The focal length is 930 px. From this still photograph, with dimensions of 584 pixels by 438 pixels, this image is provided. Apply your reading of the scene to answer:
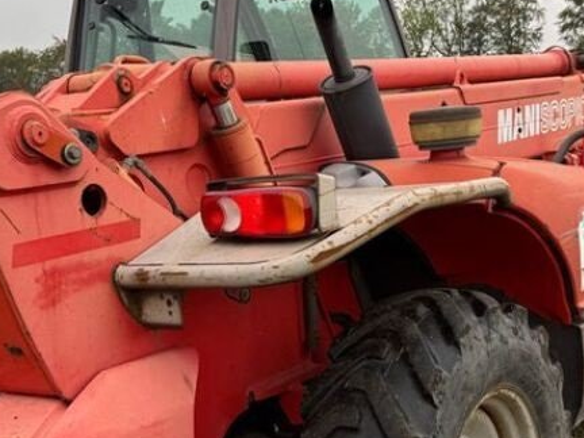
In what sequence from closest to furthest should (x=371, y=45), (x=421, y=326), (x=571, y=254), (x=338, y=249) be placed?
1. (x=338, y=249)
2. (x=421, y=326)
3. (x=571, y=254)
4. (x=371, y=45)

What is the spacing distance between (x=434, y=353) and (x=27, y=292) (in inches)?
35.1

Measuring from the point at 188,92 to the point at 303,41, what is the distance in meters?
1.16

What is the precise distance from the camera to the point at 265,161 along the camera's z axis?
2.42 m

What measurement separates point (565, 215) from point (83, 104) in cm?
139

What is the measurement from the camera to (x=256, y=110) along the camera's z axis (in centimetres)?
251

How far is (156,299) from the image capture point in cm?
201

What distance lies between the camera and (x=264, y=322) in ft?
7.86

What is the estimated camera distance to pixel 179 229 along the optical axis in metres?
2.15

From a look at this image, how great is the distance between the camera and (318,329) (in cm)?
257

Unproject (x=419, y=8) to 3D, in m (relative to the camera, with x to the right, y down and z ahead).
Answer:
(5.97, -9.77, 43.33)

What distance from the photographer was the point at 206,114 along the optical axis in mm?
2332

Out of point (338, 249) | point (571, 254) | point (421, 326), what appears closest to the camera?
point (338, 249)

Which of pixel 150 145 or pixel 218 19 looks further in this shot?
pixel 218 19

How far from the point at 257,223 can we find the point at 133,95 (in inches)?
22.6

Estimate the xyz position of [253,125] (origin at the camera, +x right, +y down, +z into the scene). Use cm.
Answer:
(-10, -25, 249)

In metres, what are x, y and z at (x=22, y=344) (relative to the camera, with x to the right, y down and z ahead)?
(-0.54, 0.25, 1.91)

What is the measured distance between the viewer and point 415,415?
2.01 meters

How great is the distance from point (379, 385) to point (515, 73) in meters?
2.23

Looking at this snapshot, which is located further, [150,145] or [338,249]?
[150,145]

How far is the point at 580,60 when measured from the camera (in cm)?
453

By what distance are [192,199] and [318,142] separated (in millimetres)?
528
